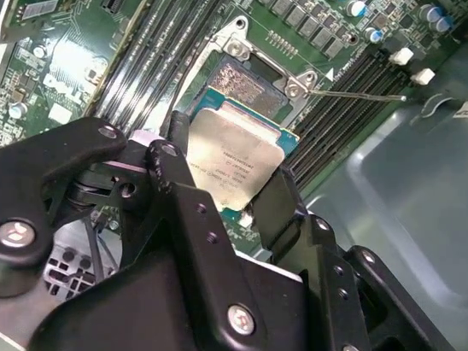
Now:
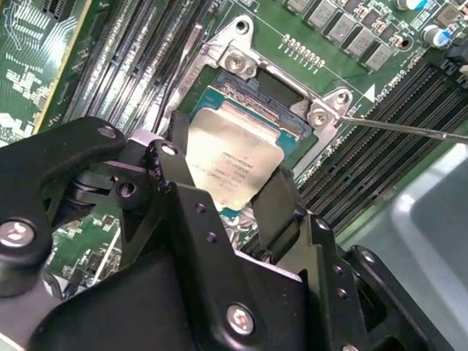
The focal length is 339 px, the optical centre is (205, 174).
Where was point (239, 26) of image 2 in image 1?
[238, 23]
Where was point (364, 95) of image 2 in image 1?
[325, 75]
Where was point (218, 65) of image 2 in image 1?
[222, 50]
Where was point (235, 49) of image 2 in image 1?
[235, 39]
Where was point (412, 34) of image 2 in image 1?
[358, 33]
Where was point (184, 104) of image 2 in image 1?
[196, 79]
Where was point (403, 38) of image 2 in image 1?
[351, 36]
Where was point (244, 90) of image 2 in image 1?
[240, 69]
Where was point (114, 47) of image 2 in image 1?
[149, 35]
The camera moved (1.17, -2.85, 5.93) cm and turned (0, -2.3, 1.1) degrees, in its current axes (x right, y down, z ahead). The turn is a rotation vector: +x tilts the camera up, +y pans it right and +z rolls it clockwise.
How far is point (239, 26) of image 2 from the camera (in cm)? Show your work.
Match in image 1: (238, 23)
Lens distortion: small
Without the rotation = (238, 23) rotated by (0, 2.3, -1.1) degrees = (249, 22)
Shift in x = 249 - 239 = 10 px
Pixels from centre = 249 - 205 = 44 px
Depth = (focal length · move right - pixels from centre · move ahead) / shift = (339 · 1.17 - 44 · 5.93) / 10 = (396.63 - 260.92) / 10 = 135.71 / 10 = 13.6 cm
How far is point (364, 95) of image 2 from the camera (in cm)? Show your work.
Match in image 1: (325, 75)
Lens distortion: small
Without the rotation = (325, 75) rotated by (0, 2.3, -1.1) degrees = (339, 71)
Shift in x = 339 - 364 = -25 px
Pixels from centre = 339 - 205 = 134 px
Depth = (focal length · move right - pixels from centre · move ahead) / shift = (339 · 1.17 - 134 · 5.93) / (-25) = (396.63 - 794.62) / (-25) = -397.99 / (-25) = 15.9 cm
